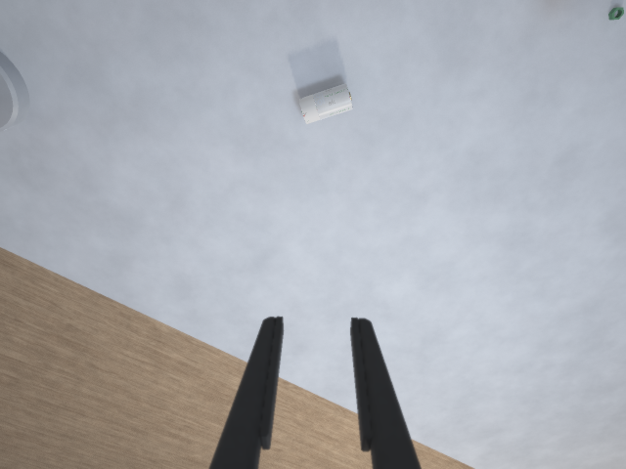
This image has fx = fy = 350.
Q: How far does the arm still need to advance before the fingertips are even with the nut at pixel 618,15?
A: roughly 30.8cm
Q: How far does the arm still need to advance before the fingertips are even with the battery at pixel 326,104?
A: roughly 28.0cm
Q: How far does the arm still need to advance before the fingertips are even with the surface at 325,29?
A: roughly 30.6cm
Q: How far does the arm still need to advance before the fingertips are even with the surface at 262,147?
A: roughly 30.4cm
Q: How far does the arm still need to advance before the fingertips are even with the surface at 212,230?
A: roughly 30.2cm
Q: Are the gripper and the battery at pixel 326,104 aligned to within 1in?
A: yes
